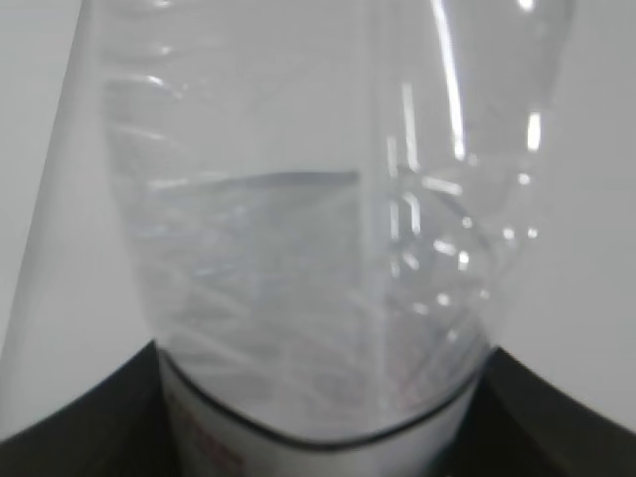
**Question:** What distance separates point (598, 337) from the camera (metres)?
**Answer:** 0.354 m

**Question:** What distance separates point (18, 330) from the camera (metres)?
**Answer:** 0.416 m

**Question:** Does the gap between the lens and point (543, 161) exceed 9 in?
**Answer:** Yes

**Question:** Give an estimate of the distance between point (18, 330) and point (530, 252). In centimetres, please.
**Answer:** 42.9 cm

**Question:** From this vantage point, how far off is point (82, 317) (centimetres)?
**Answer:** 43.6 cm

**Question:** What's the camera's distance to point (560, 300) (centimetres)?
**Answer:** 37.1 cm

